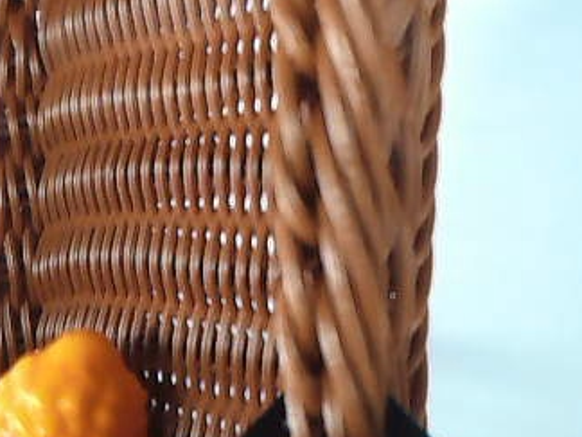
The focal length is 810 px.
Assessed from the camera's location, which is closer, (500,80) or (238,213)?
(238,213)

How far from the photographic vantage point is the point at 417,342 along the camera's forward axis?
0.14m

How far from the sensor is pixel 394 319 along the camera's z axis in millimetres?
120

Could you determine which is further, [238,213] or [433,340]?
[433,340]

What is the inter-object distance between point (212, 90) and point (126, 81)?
3.5 centimetres

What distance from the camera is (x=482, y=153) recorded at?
14.17 inches

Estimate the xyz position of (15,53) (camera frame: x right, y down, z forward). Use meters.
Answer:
(-0.083, -0.050, 0.252)

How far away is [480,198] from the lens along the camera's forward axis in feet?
1.15

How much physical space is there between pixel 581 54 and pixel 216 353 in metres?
0.24

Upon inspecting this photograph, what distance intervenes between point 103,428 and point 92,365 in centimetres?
1.6

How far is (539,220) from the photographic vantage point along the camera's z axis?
33.0 centimetres

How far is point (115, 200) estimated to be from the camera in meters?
0.22

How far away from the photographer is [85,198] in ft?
0.77

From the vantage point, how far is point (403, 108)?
0.11m

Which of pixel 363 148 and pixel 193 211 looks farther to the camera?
pixel 193 211

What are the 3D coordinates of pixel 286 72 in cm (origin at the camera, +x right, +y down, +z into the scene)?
(-0.1, -1.9, 10.9)

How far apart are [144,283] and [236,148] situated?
47mm
